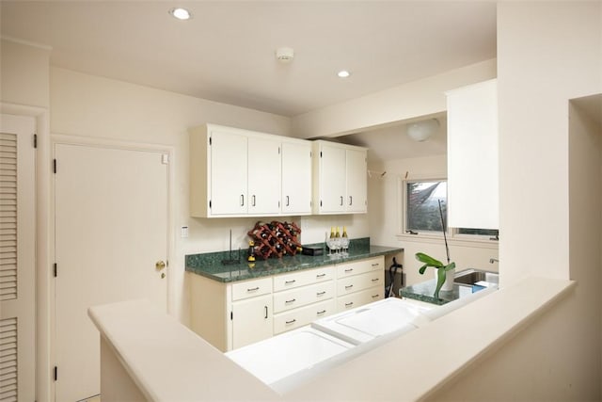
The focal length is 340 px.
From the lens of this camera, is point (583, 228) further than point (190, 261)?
No

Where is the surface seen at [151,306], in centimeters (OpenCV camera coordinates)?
(-50, 35, 113)

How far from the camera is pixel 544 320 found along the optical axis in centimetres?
130

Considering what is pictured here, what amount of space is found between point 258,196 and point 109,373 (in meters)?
2.39

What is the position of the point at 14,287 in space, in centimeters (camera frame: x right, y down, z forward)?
(-183, 55, 217)

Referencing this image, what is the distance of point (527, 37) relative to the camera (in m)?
1.65

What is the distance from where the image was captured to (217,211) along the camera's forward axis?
3080mm

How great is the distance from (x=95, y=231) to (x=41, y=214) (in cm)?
46

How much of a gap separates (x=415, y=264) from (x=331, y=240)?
1.18 meters

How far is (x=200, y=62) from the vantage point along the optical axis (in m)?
2.48

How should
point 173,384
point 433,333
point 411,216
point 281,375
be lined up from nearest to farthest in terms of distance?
1. point 173,384
2. point 433,333
3. point 281,375
4. point 411,216

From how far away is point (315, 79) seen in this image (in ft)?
9.35

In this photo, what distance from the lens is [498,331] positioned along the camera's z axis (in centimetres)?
95

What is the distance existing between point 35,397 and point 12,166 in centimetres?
154

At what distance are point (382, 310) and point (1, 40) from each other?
110 inches

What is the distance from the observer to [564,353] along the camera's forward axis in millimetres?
1499

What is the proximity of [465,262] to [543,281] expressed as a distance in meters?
2.49

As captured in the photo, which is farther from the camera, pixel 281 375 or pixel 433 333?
pixel 281 375

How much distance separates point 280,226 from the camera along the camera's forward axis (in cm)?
373

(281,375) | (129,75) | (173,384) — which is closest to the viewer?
(173,384)

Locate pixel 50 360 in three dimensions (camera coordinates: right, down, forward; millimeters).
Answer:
(-1839, 1166, 2484)

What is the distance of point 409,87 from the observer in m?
2.94

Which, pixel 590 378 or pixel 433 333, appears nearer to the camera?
pixel 433 333
